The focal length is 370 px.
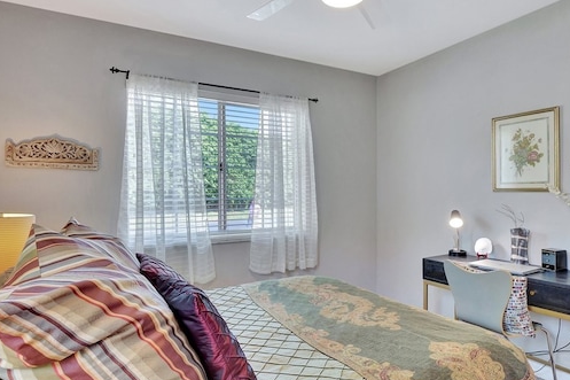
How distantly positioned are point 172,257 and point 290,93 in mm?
1909

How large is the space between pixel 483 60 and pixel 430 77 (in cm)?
54

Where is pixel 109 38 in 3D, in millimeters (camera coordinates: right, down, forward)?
(-1355, -1170, 2912)

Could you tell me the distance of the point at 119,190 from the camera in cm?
292

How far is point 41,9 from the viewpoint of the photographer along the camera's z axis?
2.71 metres

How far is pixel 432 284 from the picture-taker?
2.94 m

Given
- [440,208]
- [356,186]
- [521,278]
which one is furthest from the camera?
[356,186]

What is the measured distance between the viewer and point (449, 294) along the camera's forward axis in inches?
130

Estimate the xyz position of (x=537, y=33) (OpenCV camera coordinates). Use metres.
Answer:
(1.85, -1.14, 2.64)

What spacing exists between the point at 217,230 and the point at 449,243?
2126 millimetres

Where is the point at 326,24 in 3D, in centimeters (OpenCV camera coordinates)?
(33, -128, 287)

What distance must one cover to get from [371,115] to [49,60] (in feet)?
9.90

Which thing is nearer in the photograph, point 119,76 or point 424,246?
point 119,76

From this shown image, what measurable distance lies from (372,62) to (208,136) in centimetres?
181

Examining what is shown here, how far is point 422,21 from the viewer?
2.79 m

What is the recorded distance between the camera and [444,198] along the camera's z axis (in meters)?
3.35

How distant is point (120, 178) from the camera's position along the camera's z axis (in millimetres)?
2932

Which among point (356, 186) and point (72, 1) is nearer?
point (72, 1)

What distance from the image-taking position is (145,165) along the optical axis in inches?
115

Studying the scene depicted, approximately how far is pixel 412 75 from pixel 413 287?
2.16 metres

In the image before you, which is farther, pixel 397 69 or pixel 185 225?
pixel 397 69

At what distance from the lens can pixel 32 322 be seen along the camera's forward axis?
2.66 ft

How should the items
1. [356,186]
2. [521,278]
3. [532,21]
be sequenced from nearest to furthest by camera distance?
1. [521,278]
2. [532,21]
3. [356,186]
